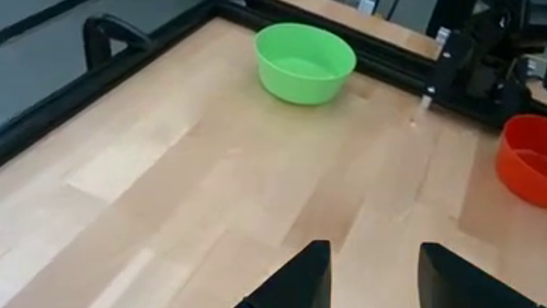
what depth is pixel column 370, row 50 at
67.8 centimeters.

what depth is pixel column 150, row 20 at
233.3 centimeters.

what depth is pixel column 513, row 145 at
55.0 centimeters.

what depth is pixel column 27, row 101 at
180.1 centimeters.

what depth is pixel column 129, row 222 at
41.6 centimeters.

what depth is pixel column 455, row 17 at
96.9 centimeters.

